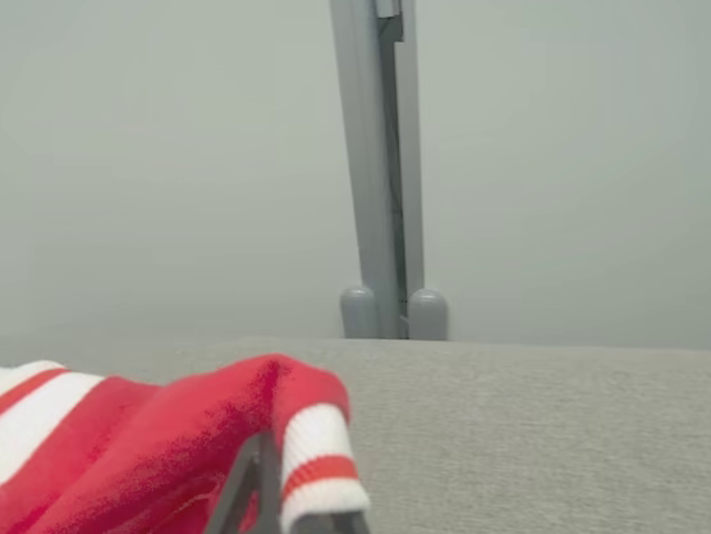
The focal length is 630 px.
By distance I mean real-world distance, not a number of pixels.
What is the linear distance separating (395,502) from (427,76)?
43.5cm

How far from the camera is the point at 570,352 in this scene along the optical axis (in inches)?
13.50

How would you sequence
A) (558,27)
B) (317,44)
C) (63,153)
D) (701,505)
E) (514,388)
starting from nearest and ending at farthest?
1. (701,505)
2. (514,388)
3. (558,27)
4. (317,44)
5. (63,153)

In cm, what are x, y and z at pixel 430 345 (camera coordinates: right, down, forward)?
(4.1, 4.4, 36.3)

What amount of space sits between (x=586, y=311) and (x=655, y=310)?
5.9 cm

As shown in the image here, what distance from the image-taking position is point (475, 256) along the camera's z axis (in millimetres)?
651

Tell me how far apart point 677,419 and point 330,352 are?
0.558 feet

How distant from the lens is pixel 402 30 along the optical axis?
22.93 inches

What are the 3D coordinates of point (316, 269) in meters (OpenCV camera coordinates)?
(-0.045, 0.004, 0.706)

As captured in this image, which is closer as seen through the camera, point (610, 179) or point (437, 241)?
point (610, 179)

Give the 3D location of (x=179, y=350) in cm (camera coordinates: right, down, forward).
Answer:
(-11.0, 5.1, 38.3)

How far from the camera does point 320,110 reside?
0.628 meters

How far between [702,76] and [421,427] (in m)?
0.405

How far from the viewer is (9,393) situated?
118 mm

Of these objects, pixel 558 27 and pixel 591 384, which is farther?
pixel 558 27

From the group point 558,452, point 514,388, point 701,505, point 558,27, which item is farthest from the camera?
point 558,27

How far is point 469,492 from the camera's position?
9.28 inches

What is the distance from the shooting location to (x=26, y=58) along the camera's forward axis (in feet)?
2.166

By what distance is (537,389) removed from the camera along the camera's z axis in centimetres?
30.6

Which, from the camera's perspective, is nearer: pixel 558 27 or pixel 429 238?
pixel 558 27

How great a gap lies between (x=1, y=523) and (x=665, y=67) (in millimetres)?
567

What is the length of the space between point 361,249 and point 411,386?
0.380m

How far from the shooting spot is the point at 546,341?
0.669 metres
